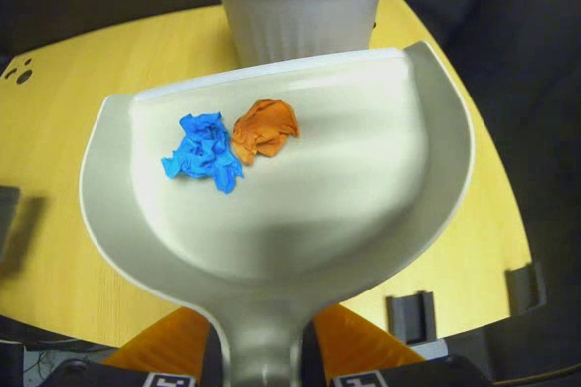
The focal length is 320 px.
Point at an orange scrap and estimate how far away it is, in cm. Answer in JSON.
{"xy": [264, 127], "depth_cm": 17.6}
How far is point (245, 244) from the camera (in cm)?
15.6
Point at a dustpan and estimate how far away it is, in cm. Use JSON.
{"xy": [264, 252], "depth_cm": 15.2}
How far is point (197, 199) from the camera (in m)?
0.175
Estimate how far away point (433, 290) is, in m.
0.250
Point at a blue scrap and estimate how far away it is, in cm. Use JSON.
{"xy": [202, 157], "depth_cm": 17.8}
